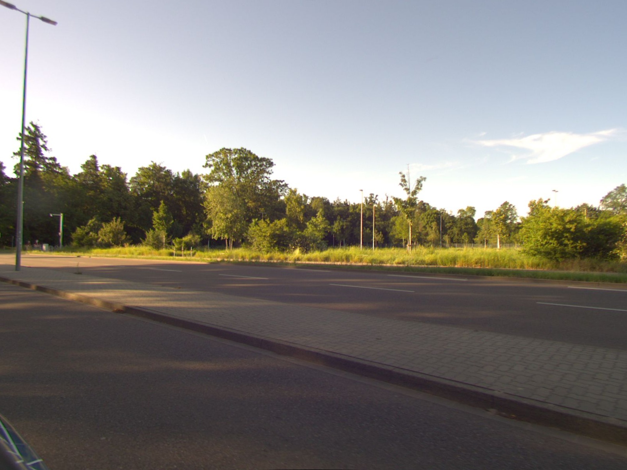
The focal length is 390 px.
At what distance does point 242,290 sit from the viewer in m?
11.2

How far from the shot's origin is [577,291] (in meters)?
9.77

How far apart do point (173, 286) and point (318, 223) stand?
145 ft

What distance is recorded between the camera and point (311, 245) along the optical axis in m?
30.4

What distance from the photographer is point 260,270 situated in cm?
1785

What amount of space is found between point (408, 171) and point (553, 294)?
1764 cm

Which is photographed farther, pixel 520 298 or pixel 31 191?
pixel 31 191

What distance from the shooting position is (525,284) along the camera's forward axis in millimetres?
11266

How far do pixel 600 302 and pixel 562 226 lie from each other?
12237mm

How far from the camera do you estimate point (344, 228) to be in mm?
72354

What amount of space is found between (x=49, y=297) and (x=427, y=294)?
9.76 meters

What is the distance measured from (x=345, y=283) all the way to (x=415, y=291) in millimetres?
2652

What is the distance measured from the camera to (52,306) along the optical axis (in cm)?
879

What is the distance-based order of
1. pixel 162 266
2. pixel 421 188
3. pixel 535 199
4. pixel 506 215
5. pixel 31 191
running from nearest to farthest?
1. pixel 162 266
2. pixel 421 188
3. pixel 535 199
4. pixel 506 215
5. pixel 31 191

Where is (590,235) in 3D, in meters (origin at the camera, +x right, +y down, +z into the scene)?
(13.44, 0.04, 19.01)

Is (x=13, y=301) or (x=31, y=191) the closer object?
(x=13, y=301)

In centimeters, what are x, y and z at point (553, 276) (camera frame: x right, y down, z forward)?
(756, 128, 1234)

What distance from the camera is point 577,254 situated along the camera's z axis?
18.4m

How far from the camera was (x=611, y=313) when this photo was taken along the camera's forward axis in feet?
22.8

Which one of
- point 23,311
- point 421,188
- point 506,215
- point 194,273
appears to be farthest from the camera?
point 506,215

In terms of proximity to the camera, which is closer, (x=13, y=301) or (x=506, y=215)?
(x=13, y=301)

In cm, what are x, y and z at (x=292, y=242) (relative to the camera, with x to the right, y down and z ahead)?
(-161, 58, 3081)

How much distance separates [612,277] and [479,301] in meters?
5.87
